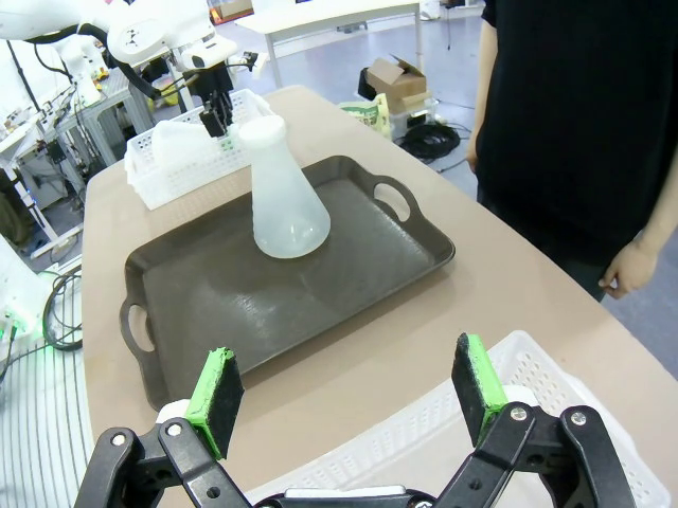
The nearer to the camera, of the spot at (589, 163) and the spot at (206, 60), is the spot at (589, 163).
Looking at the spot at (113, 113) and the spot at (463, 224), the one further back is the spot at (113, 113).
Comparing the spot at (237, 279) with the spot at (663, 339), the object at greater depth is the spot at (663, 339).
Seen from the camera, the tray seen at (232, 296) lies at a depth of 46.9 cm.
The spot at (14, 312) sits 61.5 cm from the camera.
